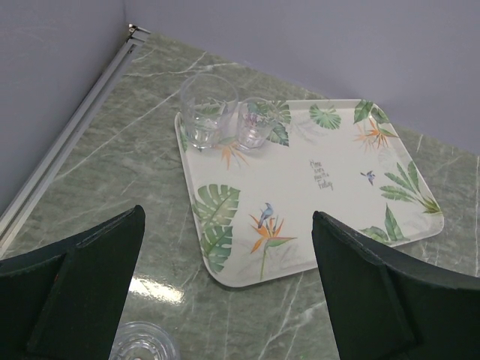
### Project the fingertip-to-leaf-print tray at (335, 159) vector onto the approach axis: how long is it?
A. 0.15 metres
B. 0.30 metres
B

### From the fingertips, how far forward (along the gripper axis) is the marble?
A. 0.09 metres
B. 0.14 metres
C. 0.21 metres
C

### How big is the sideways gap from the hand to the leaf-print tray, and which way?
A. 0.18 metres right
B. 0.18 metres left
A

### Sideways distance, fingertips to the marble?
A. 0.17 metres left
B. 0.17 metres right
A

